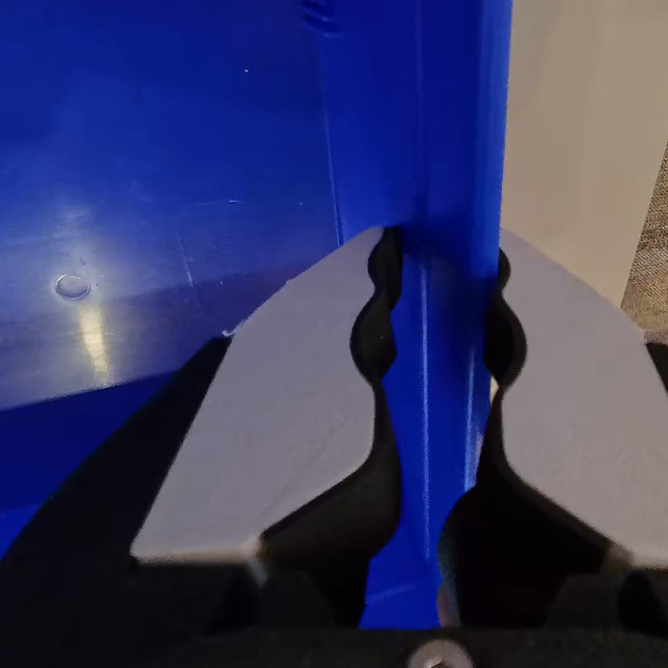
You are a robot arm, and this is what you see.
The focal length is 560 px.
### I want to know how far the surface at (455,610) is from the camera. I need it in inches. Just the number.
6.0

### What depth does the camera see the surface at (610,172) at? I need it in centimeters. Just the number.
21.3

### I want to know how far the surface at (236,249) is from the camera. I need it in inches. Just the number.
7.9

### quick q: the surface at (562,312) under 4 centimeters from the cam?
no

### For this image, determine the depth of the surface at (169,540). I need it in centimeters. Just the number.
7.0

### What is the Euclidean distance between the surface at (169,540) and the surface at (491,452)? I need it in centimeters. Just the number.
3.9

